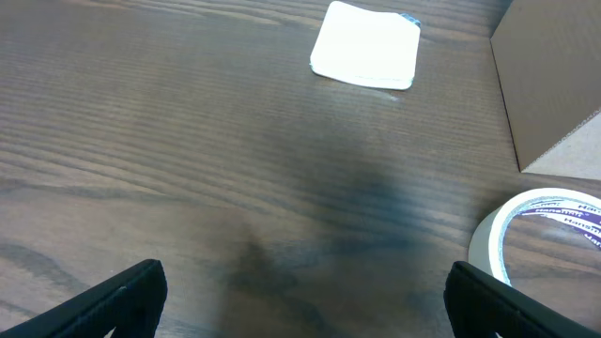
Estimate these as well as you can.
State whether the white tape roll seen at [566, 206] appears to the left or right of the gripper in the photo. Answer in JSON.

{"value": "right"}

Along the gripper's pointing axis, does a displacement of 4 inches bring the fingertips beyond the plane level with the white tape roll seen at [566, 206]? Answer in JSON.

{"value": true}

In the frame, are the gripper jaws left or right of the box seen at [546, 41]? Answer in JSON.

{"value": "left"}

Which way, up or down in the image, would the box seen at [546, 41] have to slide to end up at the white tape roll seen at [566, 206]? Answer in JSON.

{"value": "down"}

